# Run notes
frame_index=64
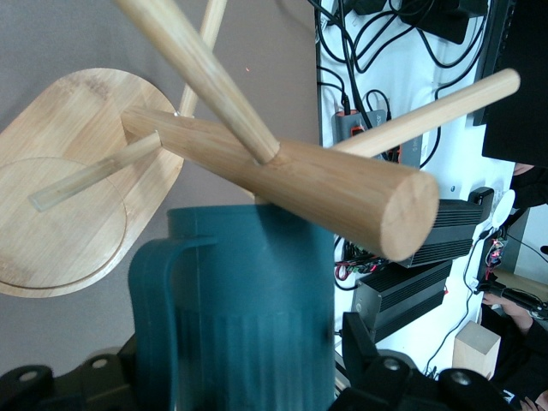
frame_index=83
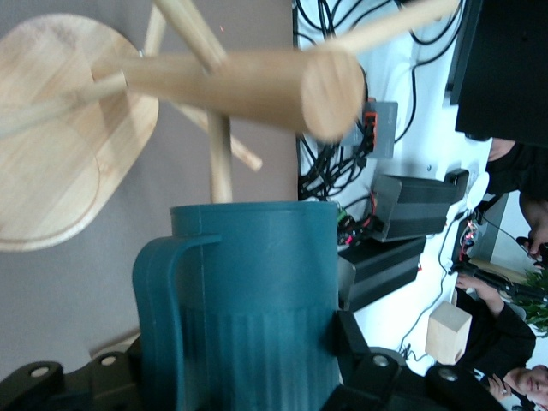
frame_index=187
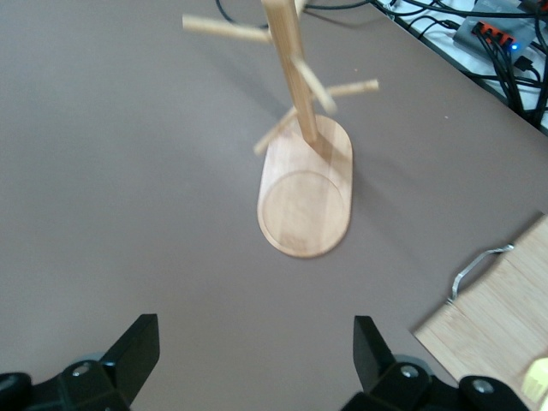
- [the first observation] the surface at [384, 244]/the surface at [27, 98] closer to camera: The surface at [384, 244].
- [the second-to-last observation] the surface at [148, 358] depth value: 10.4 centimeters.
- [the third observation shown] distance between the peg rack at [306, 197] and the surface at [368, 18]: 31.4 centimeters.
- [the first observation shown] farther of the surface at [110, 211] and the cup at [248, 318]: The surface at [110, 211].
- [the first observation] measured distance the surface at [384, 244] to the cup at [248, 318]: 5.9 centimeters.
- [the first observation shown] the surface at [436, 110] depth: 12.0 centimeters.
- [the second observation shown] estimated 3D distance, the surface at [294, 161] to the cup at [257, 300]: 38.3 centimeters.
